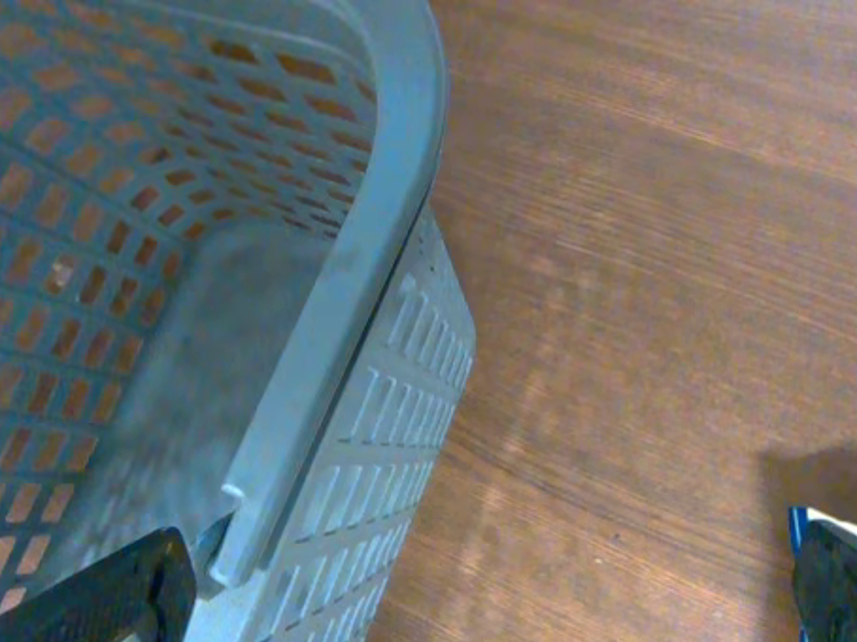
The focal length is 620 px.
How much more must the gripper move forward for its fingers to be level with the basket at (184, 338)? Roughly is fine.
It's 32 cm.
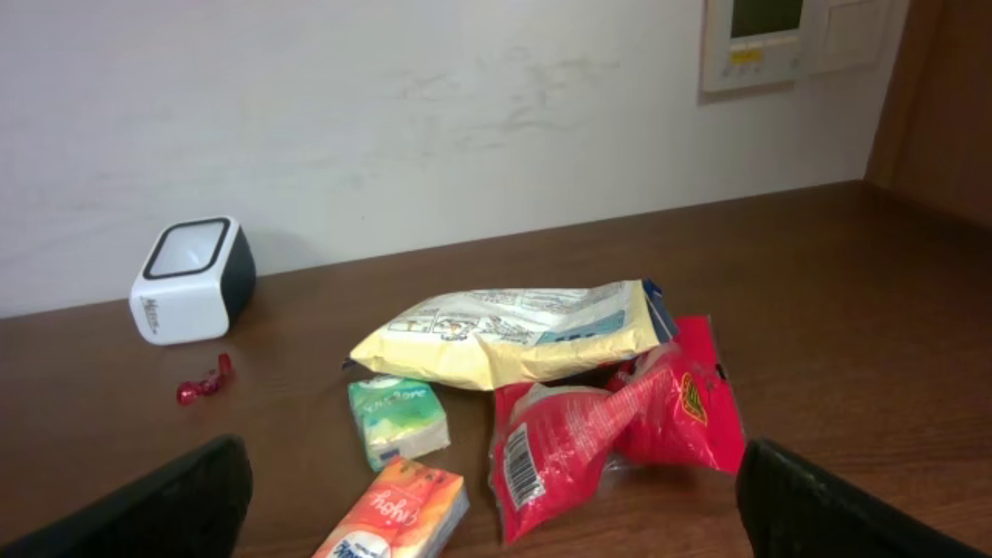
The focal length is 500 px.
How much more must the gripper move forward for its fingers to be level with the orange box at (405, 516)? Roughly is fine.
It's 11 cm.
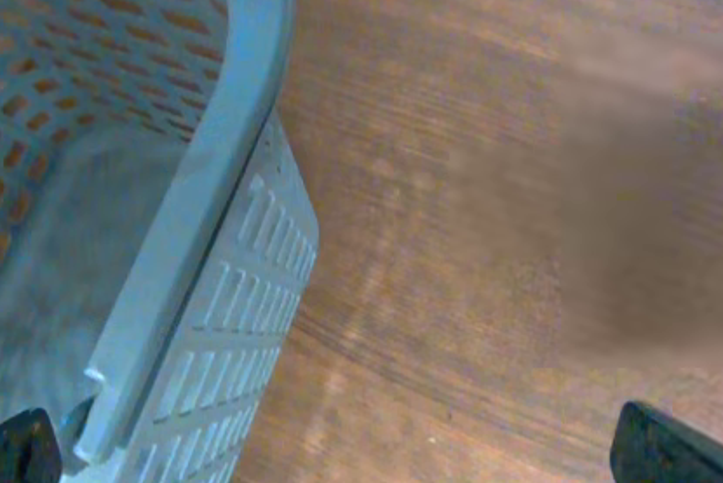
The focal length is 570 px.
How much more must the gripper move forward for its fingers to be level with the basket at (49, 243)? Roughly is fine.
It's 32 cm.
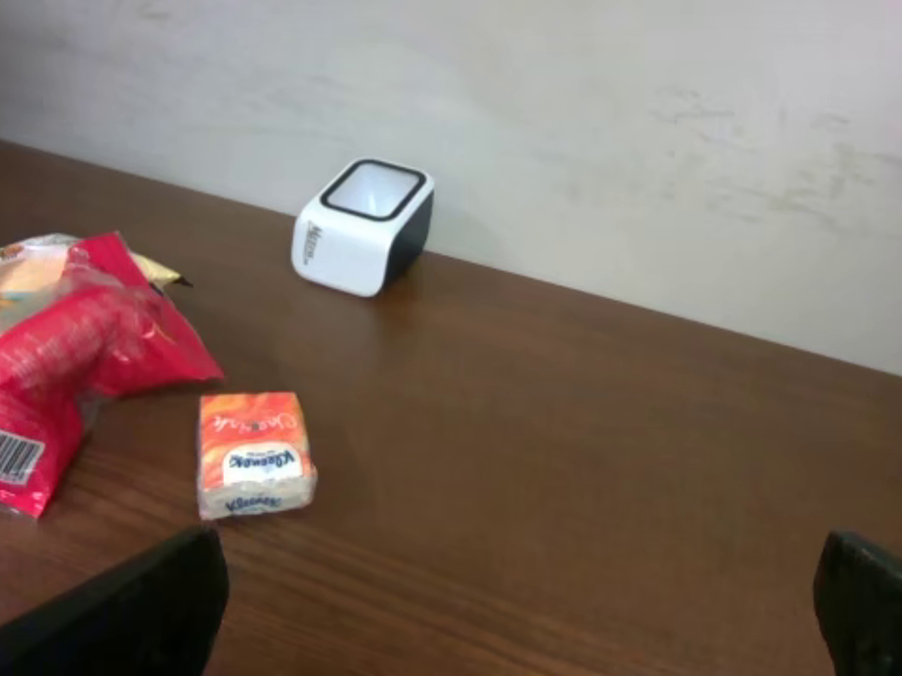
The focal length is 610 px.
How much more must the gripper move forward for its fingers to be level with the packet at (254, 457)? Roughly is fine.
It's 18 cm.
